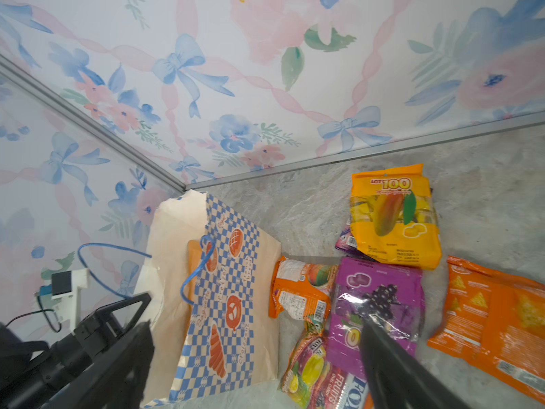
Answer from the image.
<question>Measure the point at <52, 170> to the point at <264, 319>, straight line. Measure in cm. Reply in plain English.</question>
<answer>Somewhere around 67.8 cm.</answer>
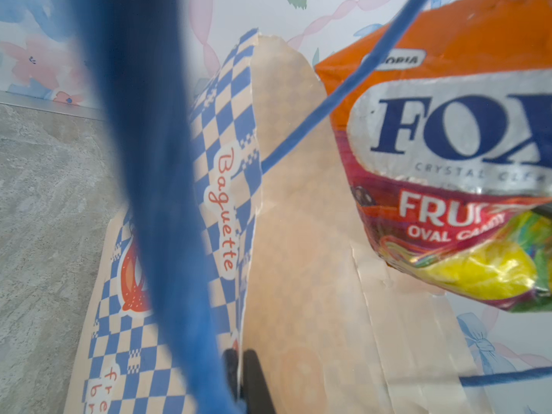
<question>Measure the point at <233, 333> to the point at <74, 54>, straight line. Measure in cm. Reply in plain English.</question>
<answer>Somewhere around 43.8 cm.</answer>
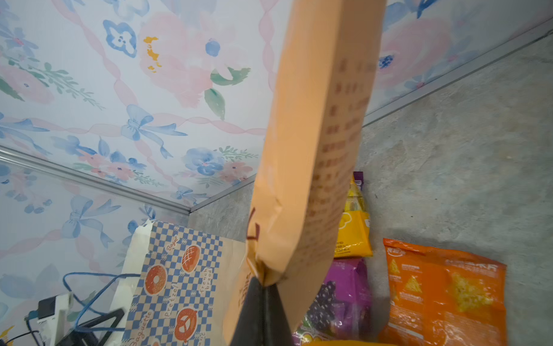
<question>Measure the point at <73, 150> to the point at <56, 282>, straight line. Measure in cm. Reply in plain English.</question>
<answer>Somewhere around 39.5 cm.</answer>
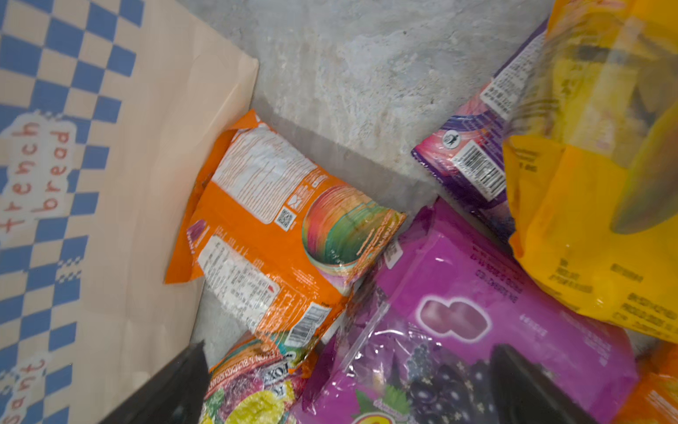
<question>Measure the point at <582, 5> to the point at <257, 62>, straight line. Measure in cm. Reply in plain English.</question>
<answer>Somewhere around 21.1 cm.</answer>
